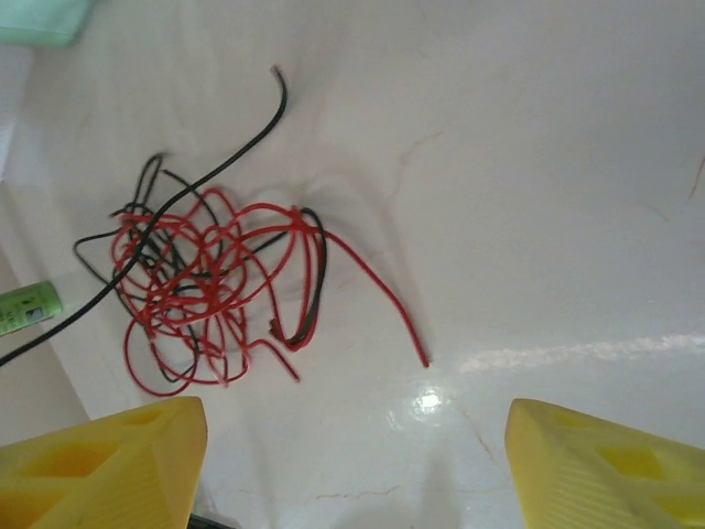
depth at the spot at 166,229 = 12.4 in
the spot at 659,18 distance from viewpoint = 4.9 in
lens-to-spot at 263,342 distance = 11.7 in
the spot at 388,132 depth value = 7.4 in
